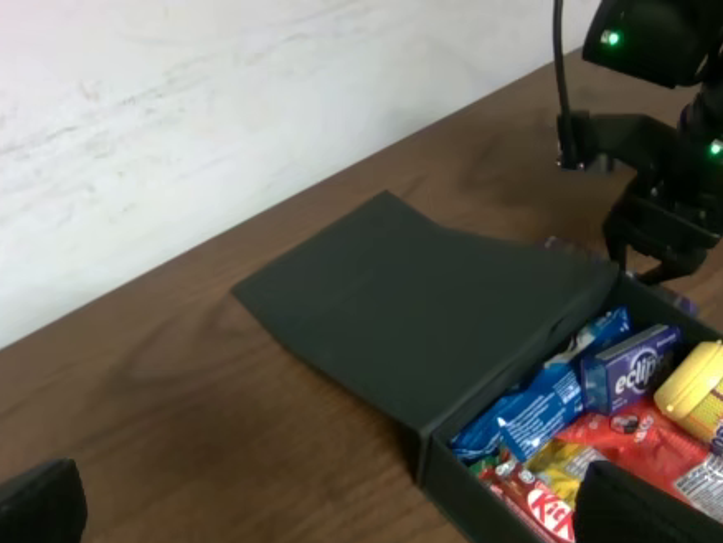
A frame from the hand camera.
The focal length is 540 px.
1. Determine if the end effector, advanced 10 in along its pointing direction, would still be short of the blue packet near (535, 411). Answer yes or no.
No.
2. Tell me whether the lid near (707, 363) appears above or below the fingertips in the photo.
Above.
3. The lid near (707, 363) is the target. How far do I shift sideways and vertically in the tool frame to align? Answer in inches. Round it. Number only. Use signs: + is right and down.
(9, 4)
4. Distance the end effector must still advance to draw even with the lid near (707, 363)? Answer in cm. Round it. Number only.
20
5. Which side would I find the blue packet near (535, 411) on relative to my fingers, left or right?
right
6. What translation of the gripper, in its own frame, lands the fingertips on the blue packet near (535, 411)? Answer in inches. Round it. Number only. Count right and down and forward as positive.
(6, 6, 8)
